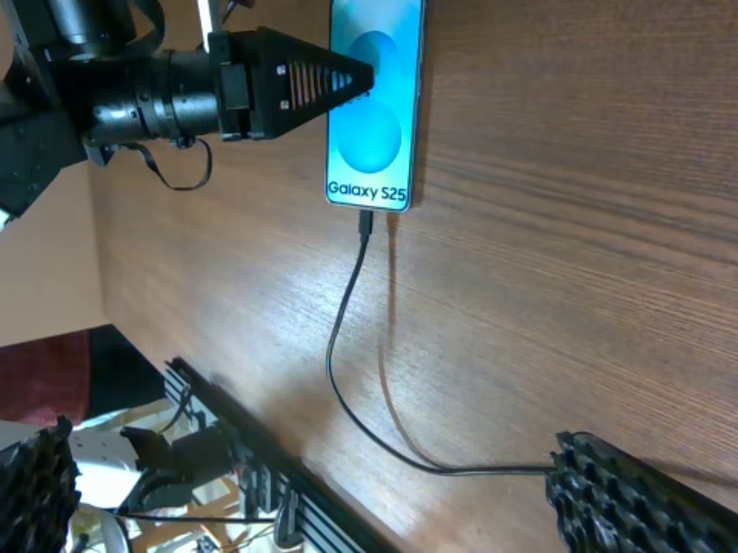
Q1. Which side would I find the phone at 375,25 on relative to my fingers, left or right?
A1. Right

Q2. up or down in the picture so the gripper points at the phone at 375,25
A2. Up

